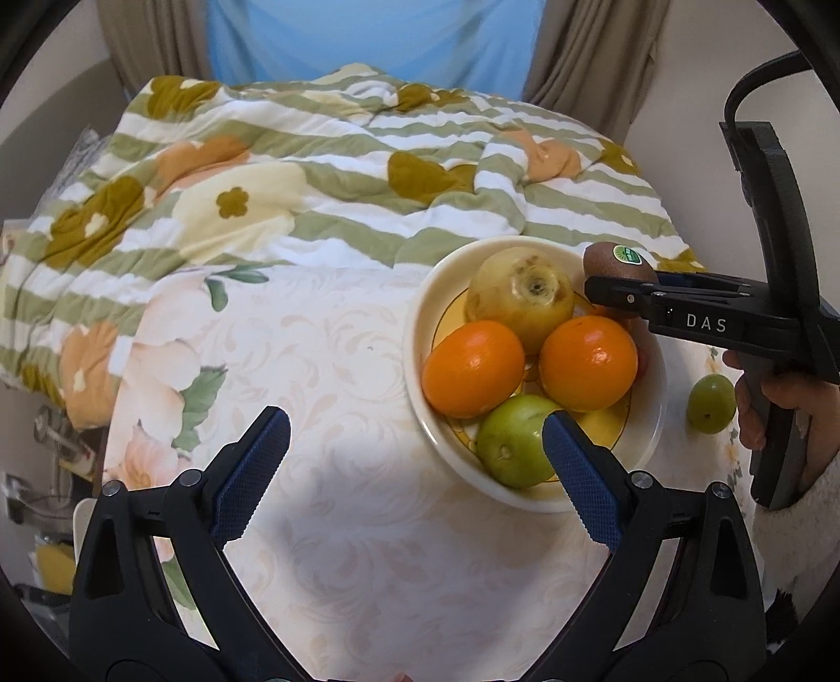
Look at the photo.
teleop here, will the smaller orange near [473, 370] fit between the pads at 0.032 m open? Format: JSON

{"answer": false}

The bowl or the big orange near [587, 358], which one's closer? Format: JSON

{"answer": "big orange"}

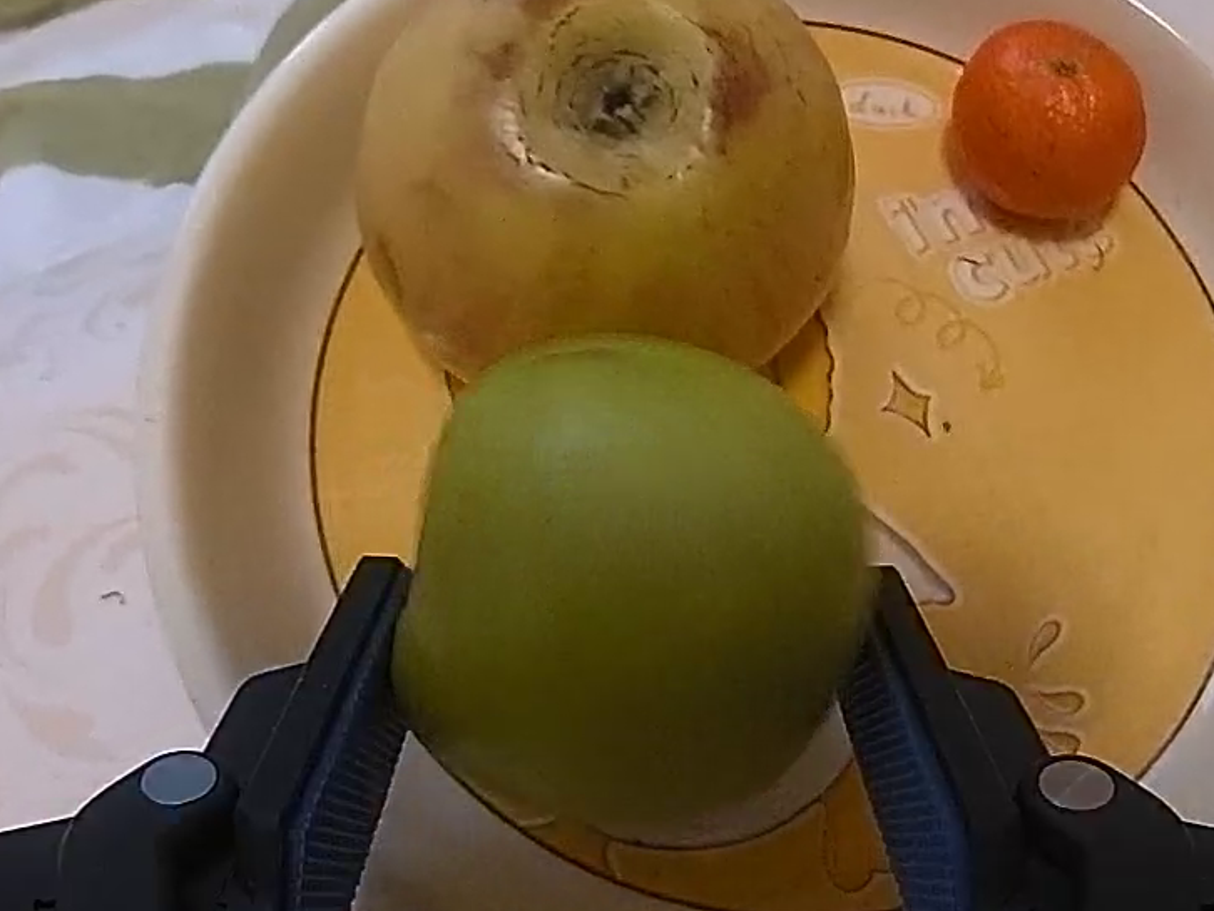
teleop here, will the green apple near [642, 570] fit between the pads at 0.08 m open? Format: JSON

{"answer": true}

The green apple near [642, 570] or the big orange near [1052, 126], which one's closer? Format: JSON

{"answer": "green apple"}

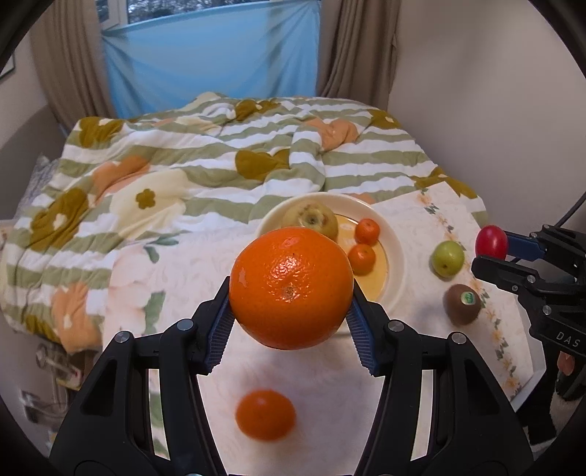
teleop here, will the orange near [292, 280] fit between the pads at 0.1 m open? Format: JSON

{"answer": true}

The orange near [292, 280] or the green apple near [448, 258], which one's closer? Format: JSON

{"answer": "orange"}

